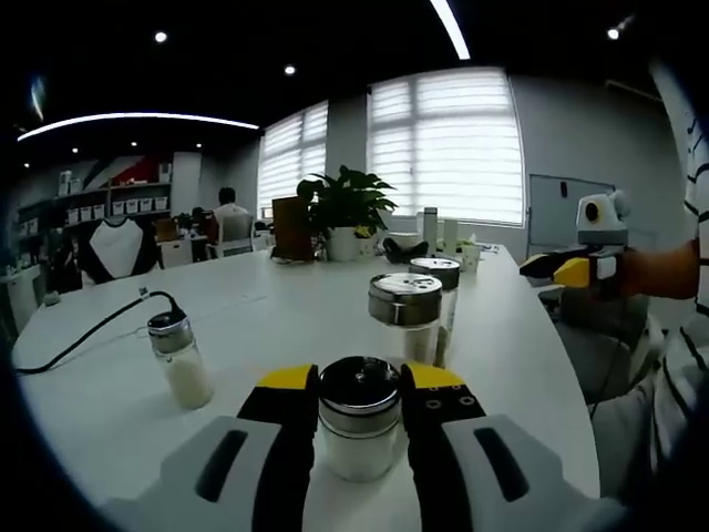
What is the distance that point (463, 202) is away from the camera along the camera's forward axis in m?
2.078

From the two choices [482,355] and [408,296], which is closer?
[408,296]

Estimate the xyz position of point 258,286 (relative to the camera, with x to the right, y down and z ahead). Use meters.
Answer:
(-0.259, 0.059, 0.540)

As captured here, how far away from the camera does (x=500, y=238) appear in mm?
1898

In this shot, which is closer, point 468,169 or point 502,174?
point 502,174

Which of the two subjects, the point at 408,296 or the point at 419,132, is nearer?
the point at 408,296

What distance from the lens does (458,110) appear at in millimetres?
1891

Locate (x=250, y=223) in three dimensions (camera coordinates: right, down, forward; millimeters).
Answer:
(-1285, -456, 2449)

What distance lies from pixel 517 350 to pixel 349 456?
268mm

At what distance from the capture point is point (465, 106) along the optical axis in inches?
72.34

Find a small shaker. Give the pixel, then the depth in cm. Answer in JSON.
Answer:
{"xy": [177, 360], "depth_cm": 13.6}

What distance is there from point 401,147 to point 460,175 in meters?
0.729

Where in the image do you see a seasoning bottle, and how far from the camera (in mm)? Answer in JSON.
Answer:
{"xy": [358, 430], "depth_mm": 86}

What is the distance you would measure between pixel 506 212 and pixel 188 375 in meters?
2.360

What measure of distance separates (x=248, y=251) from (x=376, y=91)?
2.503m

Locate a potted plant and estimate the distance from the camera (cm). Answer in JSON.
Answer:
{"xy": [346, 204], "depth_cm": 84.1}

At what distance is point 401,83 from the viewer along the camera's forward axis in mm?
2144

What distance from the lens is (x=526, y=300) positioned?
42.1 cm

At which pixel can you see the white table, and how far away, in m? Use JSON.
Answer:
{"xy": [266, 310], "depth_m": 0.394}

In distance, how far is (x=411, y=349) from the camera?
146 millimetres

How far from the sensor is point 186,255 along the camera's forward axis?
211.2 centimetres

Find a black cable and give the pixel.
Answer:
(89, 333)
